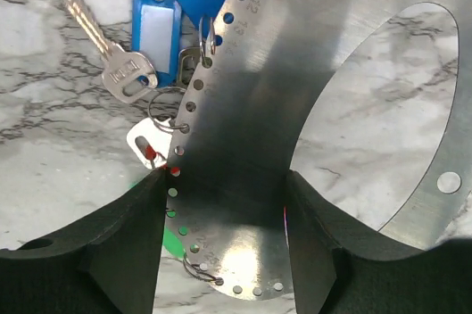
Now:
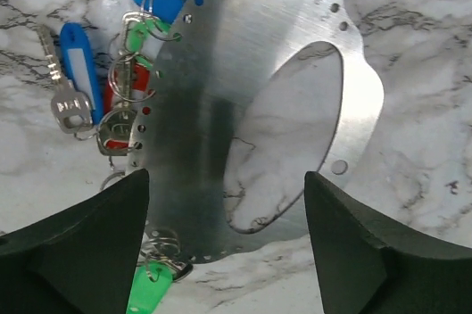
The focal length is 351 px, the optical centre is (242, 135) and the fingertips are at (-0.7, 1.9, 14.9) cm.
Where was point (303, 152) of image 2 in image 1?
[380, 179]
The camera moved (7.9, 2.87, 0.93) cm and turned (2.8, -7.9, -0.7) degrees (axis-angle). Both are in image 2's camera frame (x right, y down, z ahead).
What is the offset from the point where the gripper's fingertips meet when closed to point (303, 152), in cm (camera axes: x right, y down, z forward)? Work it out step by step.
In image 1: (380, 179)
Lens distortion: small
Corrected for the turn = (380, 179) rotated by (-2.8, 7.9, 0.7) degrees = (440, 202)
Disparity in x = 440 - 303 = 137 px
Pixels from centre = 440 - 242 = 198 px
Depth = (focal length * move right - pixels from centre * move ahead) / disparity = (351 * 7.9 - 198 * 0.93) / 137 = (2772.9 - 184.14) / 137 = 2588.76 / 137 = 18.9 cm
Right of the camera = (x - centre x) * depth / focal length = (303 - 242) * 18.9 / 351 = 3.3 cm
Down from the camera = (y - centre y) * depth / focal length = (152 - 135) * 18.9 / 351 = 0.9 cm
From the fingertips = (right, down, depth) - fingertips = (3.3, 0.9, 18.9) - (-0.7, 1.9, 14.9) = (4.0, -1.0, 4.0) cm
Would closing now pinch that exact spot? no
